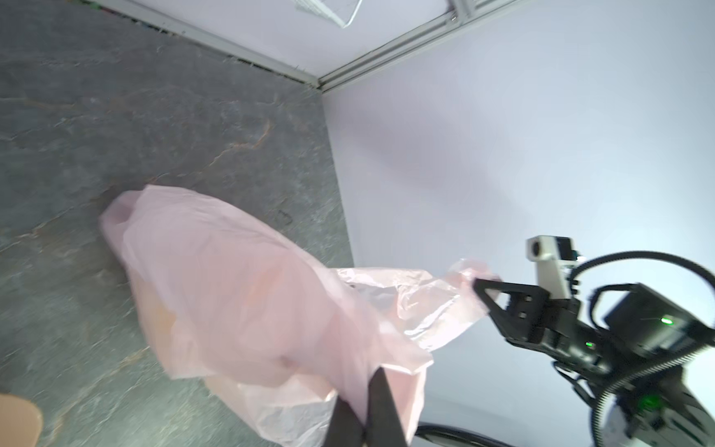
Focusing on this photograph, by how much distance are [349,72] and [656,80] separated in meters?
0.62

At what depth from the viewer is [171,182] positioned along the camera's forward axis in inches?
15.71

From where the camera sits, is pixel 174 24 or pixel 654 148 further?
pixel 654 148

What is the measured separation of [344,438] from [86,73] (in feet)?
1.54

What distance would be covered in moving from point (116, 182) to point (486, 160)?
0.67 m

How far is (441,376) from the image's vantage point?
2.534 ft

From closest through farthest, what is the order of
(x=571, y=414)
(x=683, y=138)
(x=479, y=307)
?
(x=479, y=307), (x=683, y=138), (x=571, y=414)

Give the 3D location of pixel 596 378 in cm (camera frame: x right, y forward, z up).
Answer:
(27.8, 32.1, -16.8)

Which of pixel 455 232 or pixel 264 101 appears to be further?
pixel 455 232

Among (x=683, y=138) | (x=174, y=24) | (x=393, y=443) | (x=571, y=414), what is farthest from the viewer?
(x=571, y=414)

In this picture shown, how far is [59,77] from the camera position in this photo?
1.024ft

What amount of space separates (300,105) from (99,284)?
0.51 metres

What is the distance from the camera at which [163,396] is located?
14.19 inches

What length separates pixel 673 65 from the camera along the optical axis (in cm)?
47.9

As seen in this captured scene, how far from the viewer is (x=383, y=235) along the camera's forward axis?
78.2 cm

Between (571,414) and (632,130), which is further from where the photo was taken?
(571,414)

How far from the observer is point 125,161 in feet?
1.17

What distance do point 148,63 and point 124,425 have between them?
43.8 centimetres

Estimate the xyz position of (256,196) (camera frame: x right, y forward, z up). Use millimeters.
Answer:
(-190, 527, 49)

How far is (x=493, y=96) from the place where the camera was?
61.3 centimetres

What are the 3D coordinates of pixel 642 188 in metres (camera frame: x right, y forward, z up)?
(0.544, 0.526, 0.062)

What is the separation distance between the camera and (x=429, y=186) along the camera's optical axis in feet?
2.32

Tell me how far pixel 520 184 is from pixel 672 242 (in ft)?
0.90
